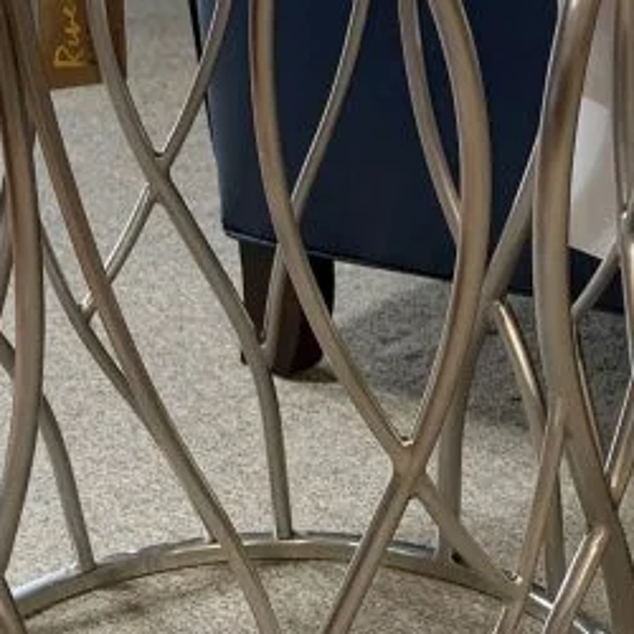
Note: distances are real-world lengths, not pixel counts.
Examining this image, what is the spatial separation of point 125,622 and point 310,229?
32 centimetres

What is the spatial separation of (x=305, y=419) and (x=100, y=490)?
17 centimetres

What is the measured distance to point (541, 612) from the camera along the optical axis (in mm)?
1351

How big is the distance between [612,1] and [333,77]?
35 centimetres

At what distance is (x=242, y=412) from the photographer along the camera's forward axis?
1640mm

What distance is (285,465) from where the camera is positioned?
4.84ft

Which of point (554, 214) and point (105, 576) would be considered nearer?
point (554, 214)

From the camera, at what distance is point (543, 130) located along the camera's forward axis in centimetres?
93

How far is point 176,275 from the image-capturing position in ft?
6.17

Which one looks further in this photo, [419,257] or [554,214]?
[419,257]

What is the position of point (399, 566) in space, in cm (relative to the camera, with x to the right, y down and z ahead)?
(5, 16, 143)

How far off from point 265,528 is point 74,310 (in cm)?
31

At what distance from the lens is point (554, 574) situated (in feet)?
4.37

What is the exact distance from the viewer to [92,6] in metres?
1.21

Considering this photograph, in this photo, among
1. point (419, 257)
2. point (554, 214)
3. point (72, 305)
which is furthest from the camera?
point (419, 257)

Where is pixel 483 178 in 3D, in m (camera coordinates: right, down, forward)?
(0.07, -0.06, 0.92)

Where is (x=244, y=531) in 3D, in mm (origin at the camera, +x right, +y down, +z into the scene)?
(-49, 145, 1477)

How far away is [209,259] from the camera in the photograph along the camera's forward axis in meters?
1.28

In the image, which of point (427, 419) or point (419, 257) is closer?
point (427, 419)

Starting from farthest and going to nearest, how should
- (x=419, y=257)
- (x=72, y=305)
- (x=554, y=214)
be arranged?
(x=419, y=257) > (x=72, y=305) > (x=554, y=214)

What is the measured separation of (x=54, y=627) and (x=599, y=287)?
410 millimetres

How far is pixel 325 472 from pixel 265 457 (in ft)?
0.17

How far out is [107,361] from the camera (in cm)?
117
